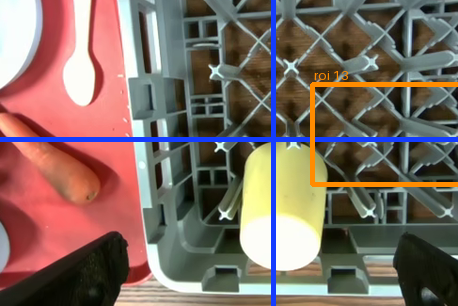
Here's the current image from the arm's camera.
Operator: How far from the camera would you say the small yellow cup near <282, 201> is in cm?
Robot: Around 20.9 cm
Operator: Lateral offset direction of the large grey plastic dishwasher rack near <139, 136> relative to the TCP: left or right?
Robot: Left
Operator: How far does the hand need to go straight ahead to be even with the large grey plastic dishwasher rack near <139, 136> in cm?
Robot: Around 12.3 cm
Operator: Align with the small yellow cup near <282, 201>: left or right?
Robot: Right
